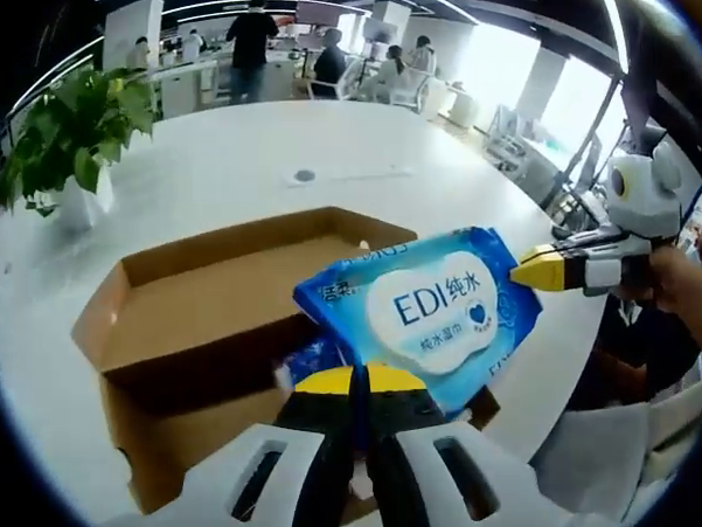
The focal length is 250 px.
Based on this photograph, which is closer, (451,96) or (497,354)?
(497,354)

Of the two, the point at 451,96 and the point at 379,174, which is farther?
the point at 451,96

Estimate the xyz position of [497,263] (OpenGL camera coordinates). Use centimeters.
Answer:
(12.0, -0.1, -17.9)

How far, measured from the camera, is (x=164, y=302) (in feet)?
0.651

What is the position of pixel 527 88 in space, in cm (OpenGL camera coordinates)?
(323.9, 323.1, -279.1)

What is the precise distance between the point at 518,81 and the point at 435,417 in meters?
5.409

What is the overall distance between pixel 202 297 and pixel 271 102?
868 mm

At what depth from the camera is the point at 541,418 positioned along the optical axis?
0.213 m

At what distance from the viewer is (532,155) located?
5.355ft

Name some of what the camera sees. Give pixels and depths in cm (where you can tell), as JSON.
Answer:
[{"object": "open cardboard shoe box", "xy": [200, 317]}, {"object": "blue wet-wipe pack", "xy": [428, 311], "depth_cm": 14.2}]

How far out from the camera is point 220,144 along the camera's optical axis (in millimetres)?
499

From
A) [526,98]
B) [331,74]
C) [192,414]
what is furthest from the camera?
[526,98]

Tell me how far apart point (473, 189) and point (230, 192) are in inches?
22.11

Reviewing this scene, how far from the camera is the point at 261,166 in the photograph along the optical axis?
1.485 ft

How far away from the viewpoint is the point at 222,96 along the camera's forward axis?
1.984 metres

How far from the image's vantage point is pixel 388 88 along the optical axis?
2336 millimetres

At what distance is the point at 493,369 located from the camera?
0.141 metres

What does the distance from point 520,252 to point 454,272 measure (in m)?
0.391
